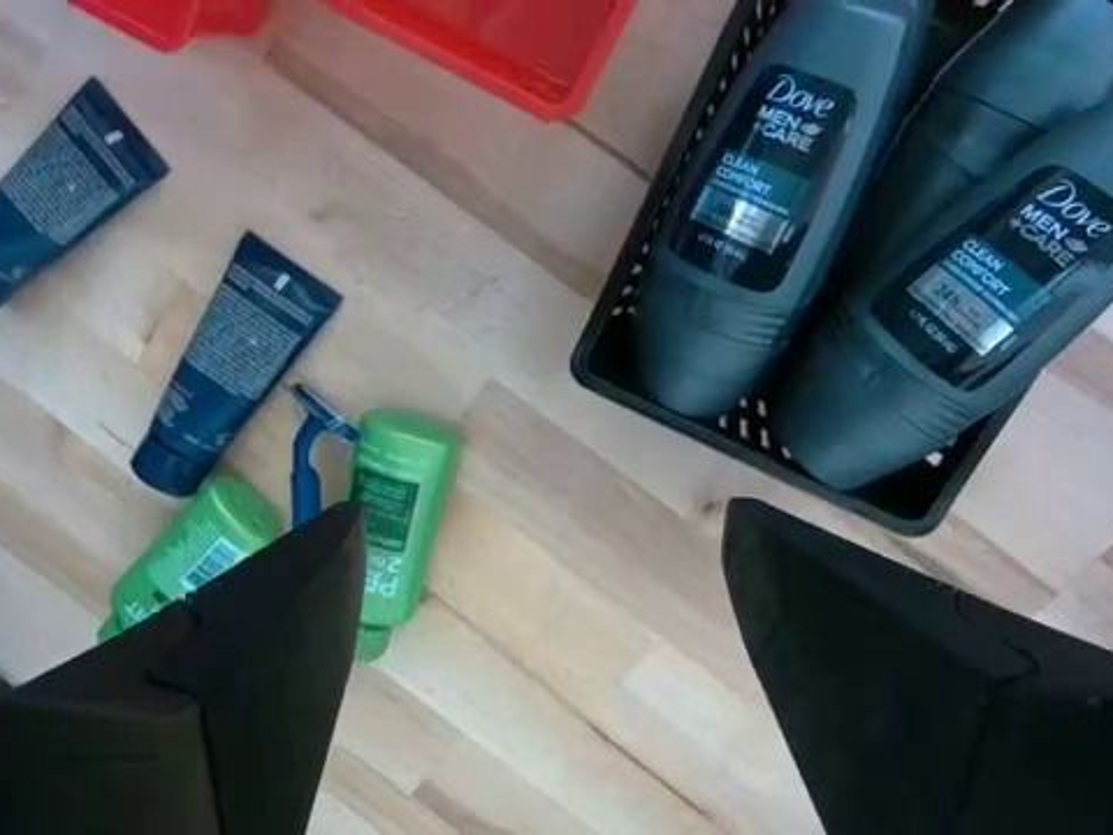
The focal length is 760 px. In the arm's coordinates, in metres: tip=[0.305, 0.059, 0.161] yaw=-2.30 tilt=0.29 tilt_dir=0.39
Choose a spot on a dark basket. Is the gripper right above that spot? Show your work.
Dark basket: at (671, 390)
Going straight down, the gripper lands at: (633, 388)
Offset right in the picture ≈ 0.011 m
Offset up in the picture ≈ 0.000 m
Picture right, in the arm's axes = (cos(yaw), sin(yaw)) = (cos(-2.30), sin(-2.30)) = (-0.666, -0.746)
Picture up, in the arm's axes = (-sin(yaw), cos(yaw)) = (0.746, -0.666)
Move = offset right · picture right + offset up · picture up = 0.011 · (-0.666, -0.746) + 0.000 · (0.746, -0.666) = (-0.007, -0.008) m
Target = tip + move = (0.305, 0.059) + (-0.007, -0.008) = (0.298, 0.051) m
Length of the move = √((-0.007)² + (-0.008)²) = 0.011 m
Lined up (within 0.02 m)? 0.011 < 0.02, so yes
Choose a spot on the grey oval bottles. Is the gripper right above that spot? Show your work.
Grey oval bottles: at (773, 198)
Going straight down, the gripper lands at: (633, 388)
Offset right in the picture ≈ 0.033 m
Offset up in the picture ≈ 0.052 m
Picture right, in the arm's axes = (cos(yaw), sin(yaw)) = (cos(-2.30), sin(-2.30)) = (-0.666, -0.746)
Picture up, in the arm's axes = (-sin(yaw), cos(yaw)) = (0.746, -0.666)
Move = offset right · picture right + offset up · picture up = 0.033 · (-0.666, -0.746) + 0.052 · (0.746, -0.666) = (0.017, -0.059) m
Target = tip + move = (0.305, 0.059) + (0.017, -0.059) = (0.322, 0.000) m
Length of the move = √(0.017² + (-0.059)²) = 0.061 m
Lined up (within 0.02 m)? 0.061 ≥ 0.02, so no
